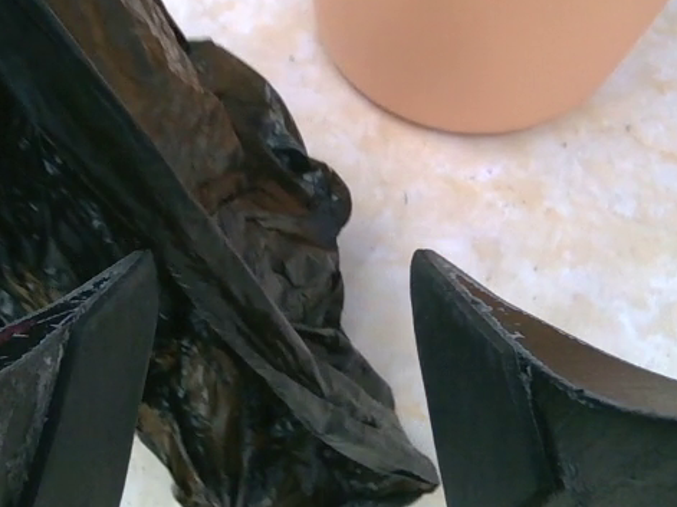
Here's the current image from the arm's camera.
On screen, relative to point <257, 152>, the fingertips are lower.
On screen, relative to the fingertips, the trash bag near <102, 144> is higher.
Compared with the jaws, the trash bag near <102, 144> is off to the left.
